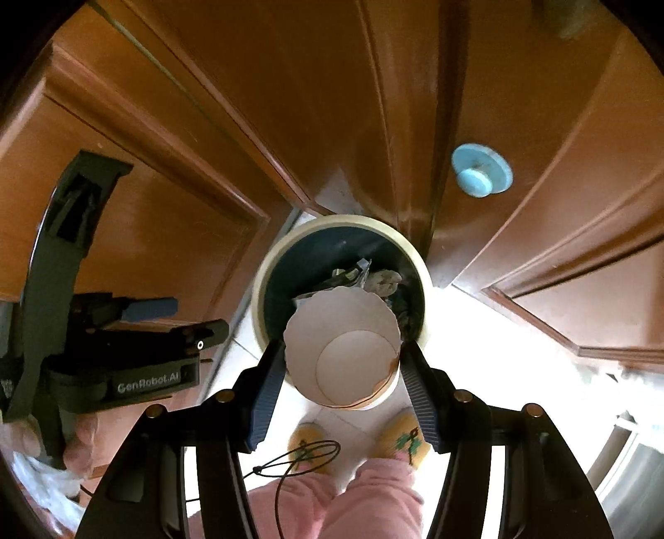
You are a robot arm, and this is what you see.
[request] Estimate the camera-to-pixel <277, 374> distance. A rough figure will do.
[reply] It's roughly 102 mm from the lens.
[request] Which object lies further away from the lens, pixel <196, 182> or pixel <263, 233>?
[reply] It's pixel <263, 233>.
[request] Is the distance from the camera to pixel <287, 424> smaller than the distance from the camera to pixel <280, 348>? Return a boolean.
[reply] false
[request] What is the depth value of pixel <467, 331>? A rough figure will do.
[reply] About 484 mm from the camera.
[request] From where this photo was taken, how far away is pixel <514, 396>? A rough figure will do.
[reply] It's 435 mm away.
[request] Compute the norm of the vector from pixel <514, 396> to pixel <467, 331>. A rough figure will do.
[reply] It's about 208 mm.
